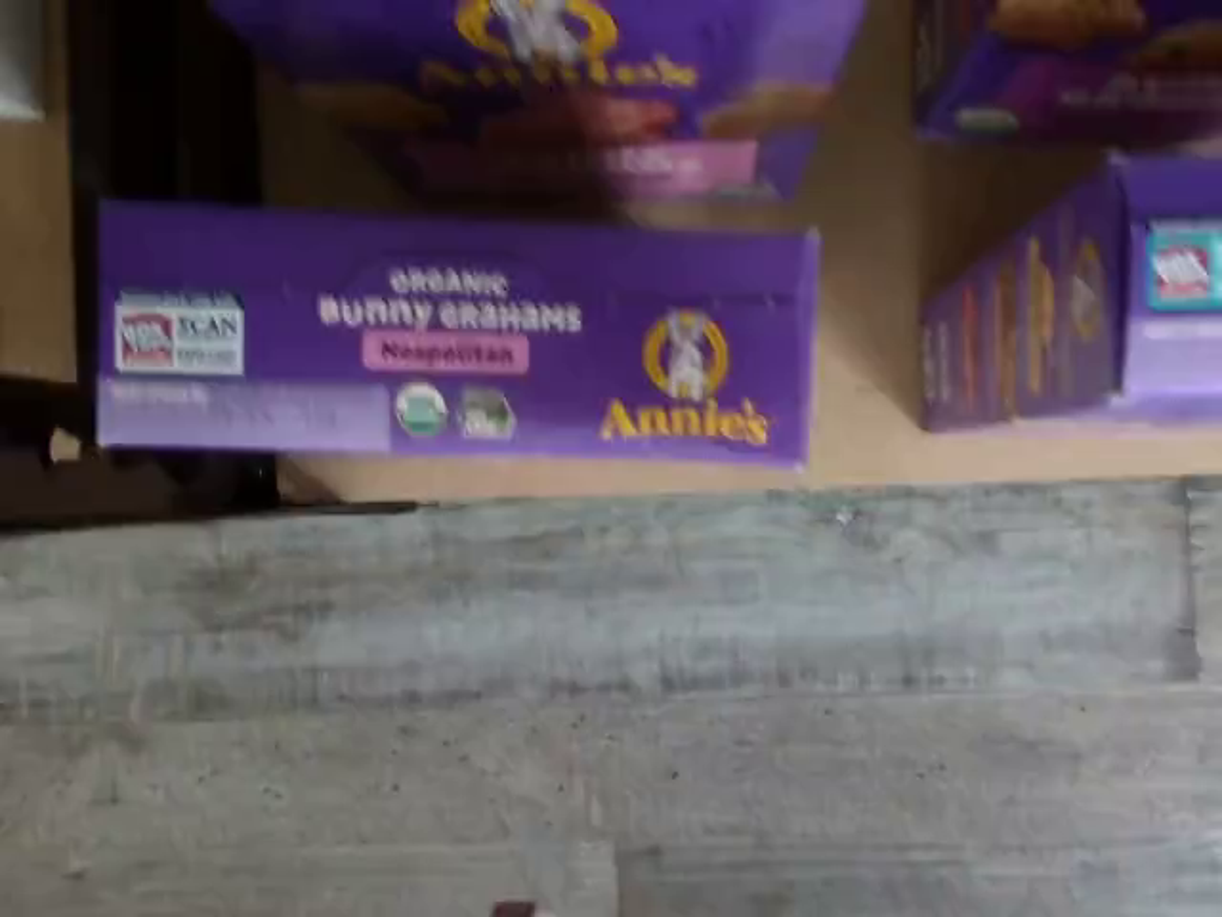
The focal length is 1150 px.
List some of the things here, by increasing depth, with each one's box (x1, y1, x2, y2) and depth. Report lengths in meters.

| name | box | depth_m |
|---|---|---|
| purple snack box | [922, 157, 1222, 432] | 0.218 |
| purple snack box | [97, 203, 819, 466] | 0.219 |
| purple snack box | [212, 0, 865, 199] | 0.292 |
| purple snack box | [915, 0, 1222, 145] | 0.335 |

